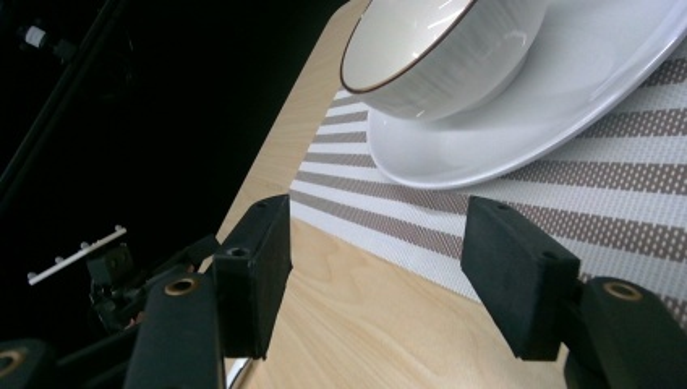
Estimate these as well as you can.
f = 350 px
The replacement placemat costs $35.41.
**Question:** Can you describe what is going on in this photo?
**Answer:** A black gripper is open over a light wood-look table, facing a white bowl with a brown rim that rests on a white plate. The dishes sit on a striped placemat, and the area to the left is mostly dark with some black equipment in it.

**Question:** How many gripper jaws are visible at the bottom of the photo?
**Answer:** There are two gripper jaws.

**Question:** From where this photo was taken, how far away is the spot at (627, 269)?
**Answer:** around 11.7 centimetres

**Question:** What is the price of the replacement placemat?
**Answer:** $35.41

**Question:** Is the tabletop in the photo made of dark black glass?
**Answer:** No, the tabletop has a light wood look.

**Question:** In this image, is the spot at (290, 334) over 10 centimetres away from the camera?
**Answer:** yep

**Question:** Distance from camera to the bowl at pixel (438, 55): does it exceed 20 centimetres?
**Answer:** nope

